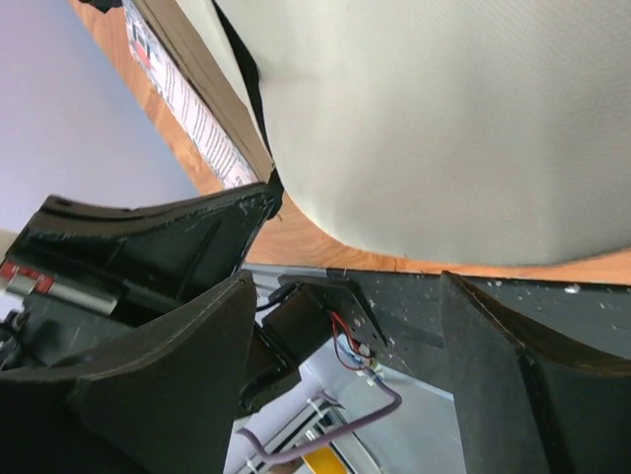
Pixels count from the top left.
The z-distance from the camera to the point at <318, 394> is 750 mm.
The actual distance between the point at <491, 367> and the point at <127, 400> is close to 73 mm.
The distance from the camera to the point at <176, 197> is 679 mm.
